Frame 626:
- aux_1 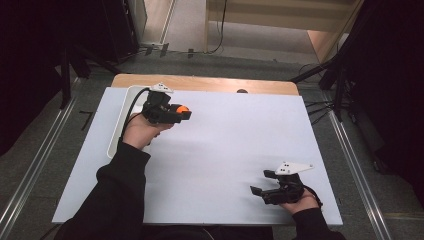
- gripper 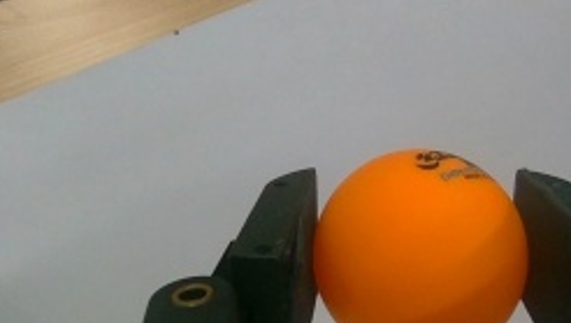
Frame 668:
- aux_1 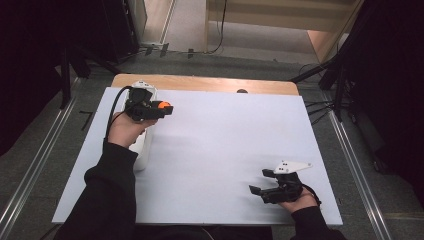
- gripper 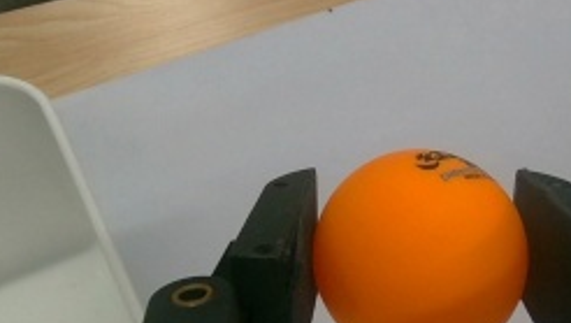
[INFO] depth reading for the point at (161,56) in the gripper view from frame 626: 322 millimeters
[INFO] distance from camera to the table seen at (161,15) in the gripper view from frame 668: 367 millimeters
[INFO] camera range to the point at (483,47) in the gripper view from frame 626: 349 millimeters
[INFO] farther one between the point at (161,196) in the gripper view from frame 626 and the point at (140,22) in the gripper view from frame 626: the point at (140,22) in the gripper view from frame 626
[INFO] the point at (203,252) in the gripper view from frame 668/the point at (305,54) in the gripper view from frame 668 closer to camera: the point at (203,252) in the gripper view from frame 668
